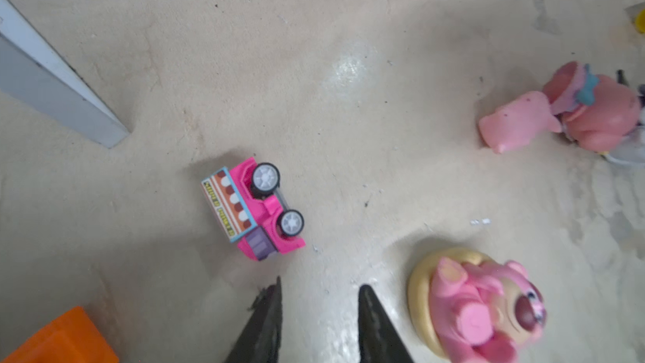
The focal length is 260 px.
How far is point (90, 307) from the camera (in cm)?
11.6
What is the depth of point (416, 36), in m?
0.197
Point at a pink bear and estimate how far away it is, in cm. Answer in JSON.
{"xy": [508, 129], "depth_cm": 16.6}
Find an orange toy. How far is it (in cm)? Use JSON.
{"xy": [65, 358], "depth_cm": 9.5}
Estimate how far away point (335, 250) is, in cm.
14.6
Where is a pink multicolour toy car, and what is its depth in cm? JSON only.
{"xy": [257, 219], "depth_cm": 11.6}
